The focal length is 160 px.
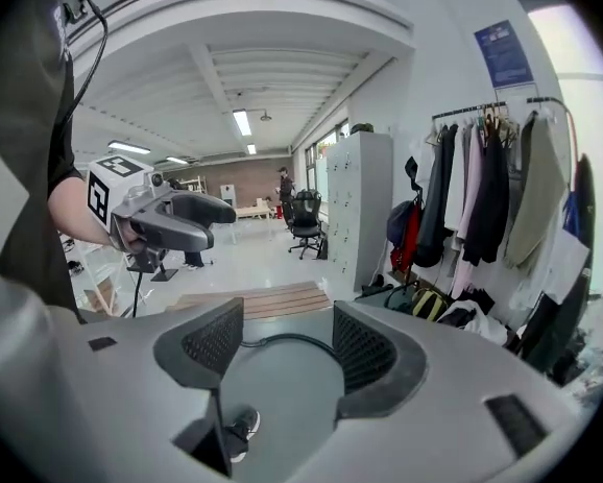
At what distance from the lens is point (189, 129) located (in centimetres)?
257.2

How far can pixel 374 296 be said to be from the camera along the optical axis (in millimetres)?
1473

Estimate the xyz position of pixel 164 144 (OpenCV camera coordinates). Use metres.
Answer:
(-3.448, -2.406, 2.689)

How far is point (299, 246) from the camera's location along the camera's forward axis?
320.5 cm

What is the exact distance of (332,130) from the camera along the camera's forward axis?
3.074 meters

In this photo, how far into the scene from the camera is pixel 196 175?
457.3 cm

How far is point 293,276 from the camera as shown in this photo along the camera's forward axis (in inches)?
95.16

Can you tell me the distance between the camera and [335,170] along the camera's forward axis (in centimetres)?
195.0

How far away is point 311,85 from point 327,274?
9.785ft

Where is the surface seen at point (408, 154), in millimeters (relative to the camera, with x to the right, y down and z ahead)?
(1089, -837, 1291)

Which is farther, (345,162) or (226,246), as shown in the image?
(226,246)

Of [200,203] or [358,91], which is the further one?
[358,91]

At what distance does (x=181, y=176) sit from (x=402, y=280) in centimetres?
674.3

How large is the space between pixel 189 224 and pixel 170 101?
312.1 cm

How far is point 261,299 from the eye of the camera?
1682 millimetres

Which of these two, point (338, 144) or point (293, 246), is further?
point (293, 246)

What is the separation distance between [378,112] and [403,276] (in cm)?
197.2

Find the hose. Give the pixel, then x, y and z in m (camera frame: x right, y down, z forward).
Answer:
(289, 336), at (-0.080, 0.710, 1.092)
